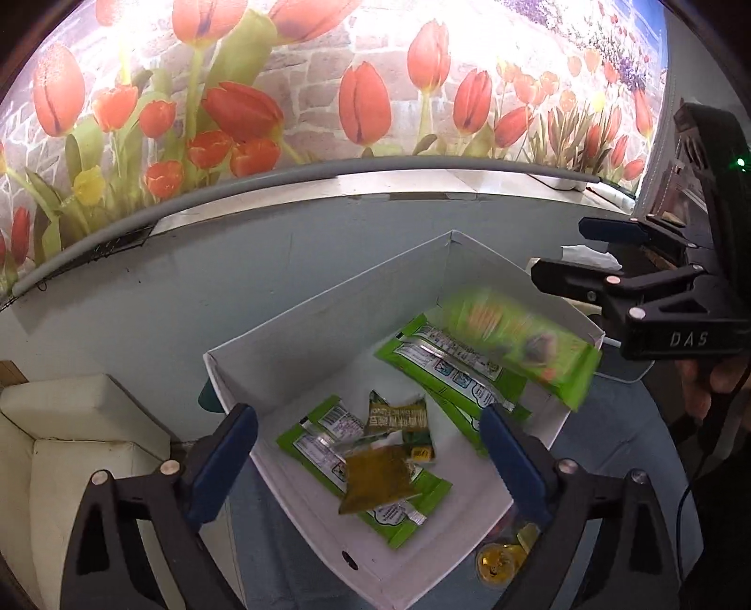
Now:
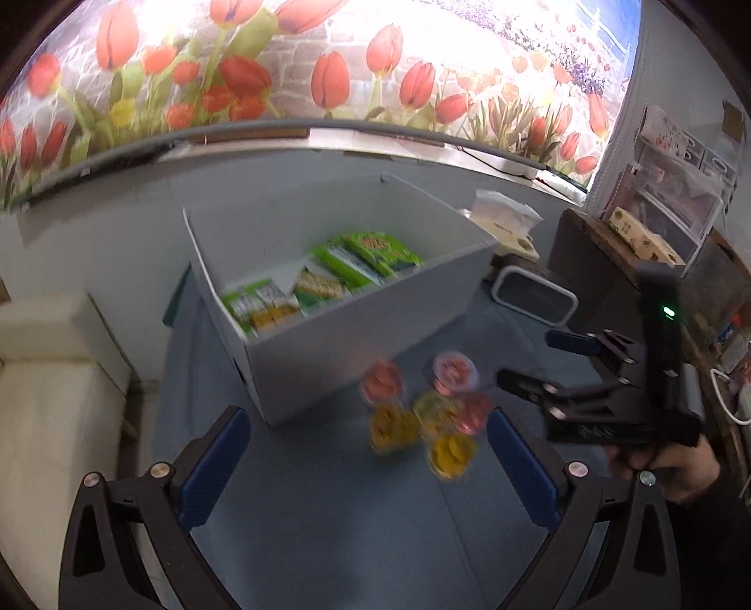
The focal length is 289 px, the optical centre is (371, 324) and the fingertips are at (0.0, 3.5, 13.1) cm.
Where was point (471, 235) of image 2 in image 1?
[574, 326]
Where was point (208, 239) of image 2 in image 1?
[244, 372]
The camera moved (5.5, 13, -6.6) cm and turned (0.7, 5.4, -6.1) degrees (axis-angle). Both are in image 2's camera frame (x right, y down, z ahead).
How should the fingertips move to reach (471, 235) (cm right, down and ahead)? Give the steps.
Same point in image 1: (574, 326)
Lens distortion: too large to triangulate
Depth by eye ≈ 32.1 cm
Right of the camera ≈ 12.1 cm
Down from the camera ≈ -10.8 cm
From the fingertips = (right, down, depth) - fingertips = (12.1, -10.8, 32.1) - (0.0, 3.5, 13.1) = (12.1, -14.3, 19.0) cm
Would closing now pinch that exact spot? no
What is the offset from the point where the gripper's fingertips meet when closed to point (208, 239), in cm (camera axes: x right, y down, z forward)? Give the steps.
Same point in image 1: (244, 372)
Lens distortion: too large to triangulate
Depth by eye ≈ 27.9 cm
Right of the camera ≈ -18.4 cm
Down from the camera ≈ -9.7 cm
From the fingertips = (right, down, depth) - fingertips = (-18.4, -9.7, 27.9) - (0.0, 3.5, 13.1) = (-18.4, -13.2, 14.8) cm
Would closing now pinch that exact spot? no
